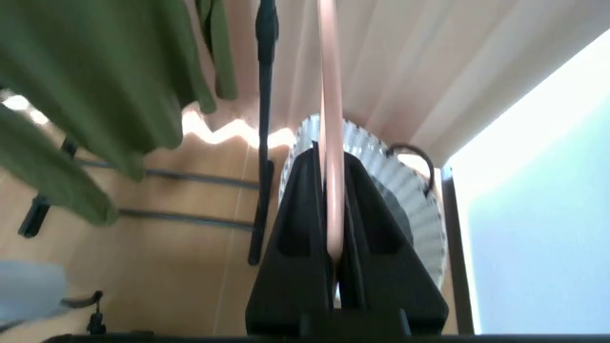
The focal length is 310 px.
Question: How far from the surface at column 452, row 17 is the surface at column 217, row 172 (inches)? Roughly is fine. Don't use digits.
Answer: Thirty-three inches

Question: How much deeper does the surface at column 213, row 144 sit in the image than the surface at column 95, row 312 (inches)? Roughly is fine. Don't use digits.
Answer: Eleven inches

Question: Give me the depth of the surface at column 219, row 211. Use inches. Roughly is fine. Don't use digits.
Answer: Forty-one inches

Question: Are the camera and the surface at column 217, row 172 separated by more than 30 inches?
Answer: Yes

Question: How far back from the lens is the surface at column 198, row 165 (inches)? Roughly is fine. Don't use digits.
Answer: Forty-three inches

